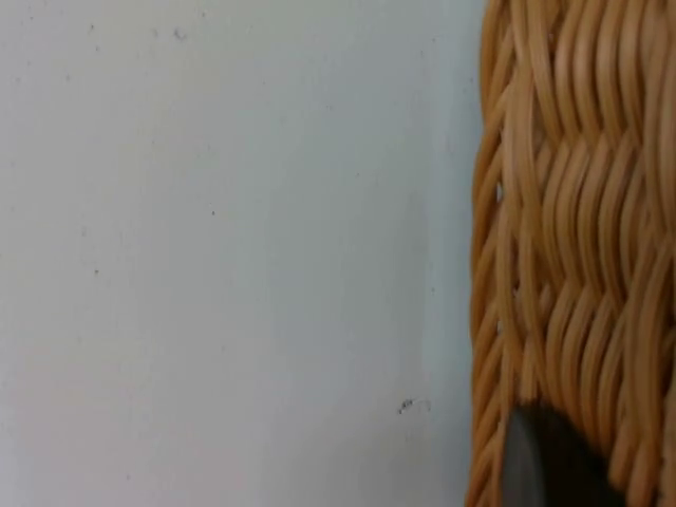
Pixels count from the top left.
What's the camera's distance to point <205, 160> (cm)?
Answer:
19
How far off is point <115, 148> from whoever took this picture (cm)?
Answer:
17
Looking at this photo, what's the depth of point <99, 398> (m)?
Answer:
0.18
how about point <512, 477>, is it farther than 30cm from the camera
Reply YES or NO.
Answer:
NO
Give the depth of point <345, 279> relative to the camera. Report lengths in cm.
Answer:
22
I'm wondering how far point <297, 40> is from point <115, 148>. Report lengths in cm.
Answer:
6
